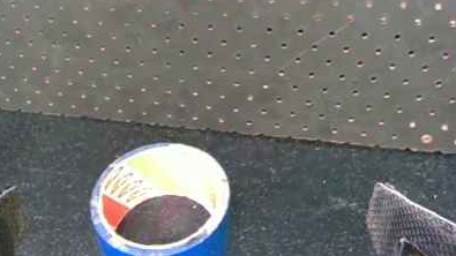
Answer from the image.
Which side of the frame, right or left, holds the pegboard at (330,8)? right
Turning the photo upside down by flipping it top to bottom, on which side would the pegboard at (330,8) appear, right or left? right
